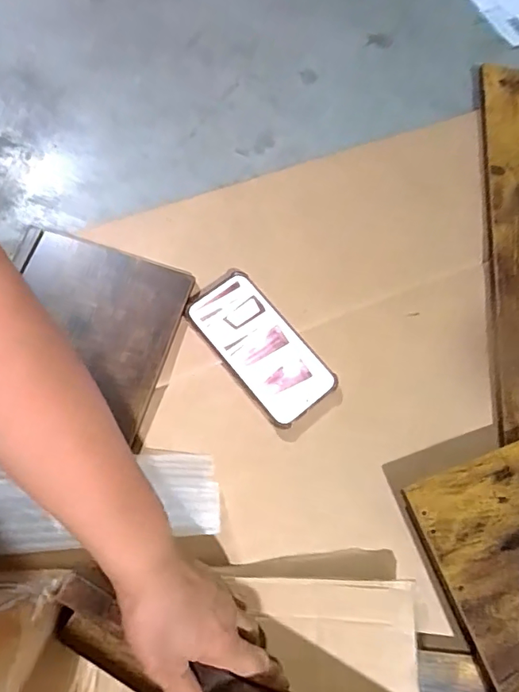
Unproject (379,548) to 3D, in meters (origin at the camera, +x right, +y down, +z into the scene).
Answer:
(0.111, 0.187, 0.454)

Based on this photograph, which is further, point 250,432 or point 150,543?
point 250,432

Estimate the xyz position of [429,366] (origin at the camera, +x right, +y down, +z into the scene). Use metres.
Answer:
(0.180, 0.021, 0.520)

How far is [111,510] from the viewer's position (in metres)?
0.277

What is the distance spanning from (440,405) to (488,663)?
8.80 inches

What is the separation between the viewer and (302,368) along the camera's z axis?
49.2cm

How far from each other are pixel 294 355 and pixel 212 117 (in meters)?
0.334

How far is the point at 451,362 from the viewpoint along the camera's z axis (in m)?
0.524

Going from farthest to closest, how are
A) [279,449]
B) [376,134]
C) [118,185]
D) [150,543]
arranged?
[376,134] → [118,185] → [279,449] → [150,543]

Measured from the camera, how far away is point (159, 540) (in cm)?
30.1

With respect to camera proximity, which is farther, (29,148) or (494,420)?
(29,148)

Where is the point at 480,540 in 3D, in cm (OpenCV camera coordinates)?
(19.5, 17.2, 43.4)

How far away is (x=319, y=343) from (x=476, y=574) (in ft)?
0.830

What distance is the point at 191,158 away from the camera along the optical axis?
0.586 metres

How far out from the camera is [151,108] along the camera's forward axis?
2.050 feet

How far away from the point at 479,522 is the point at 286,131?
1.606ft

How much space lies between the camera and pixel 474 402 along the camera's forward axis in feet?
1.669

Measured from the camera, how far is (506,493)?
0.453 meters

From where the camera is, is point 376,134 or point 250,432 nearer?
point 250,432

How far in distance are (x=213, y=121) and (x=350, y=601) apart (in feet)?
1.806

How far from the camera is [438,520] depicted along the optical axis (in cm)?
43.7

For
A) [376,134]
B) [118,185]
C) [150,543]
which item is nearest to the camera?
[150,543]

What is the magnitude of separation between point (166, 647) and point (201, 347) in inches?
10.48
